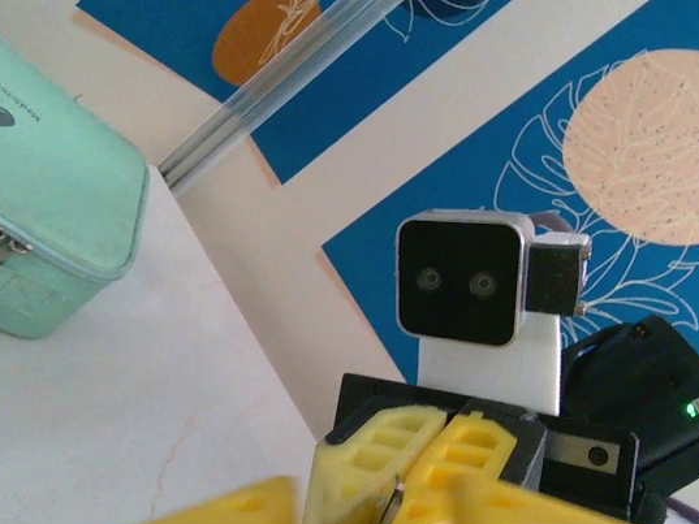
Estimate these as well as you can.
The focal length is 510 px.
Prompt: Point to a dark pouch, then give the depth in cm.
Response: Not found.

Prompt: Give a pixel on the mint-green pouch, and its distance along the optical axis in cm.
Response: (39, 182), 36 cm

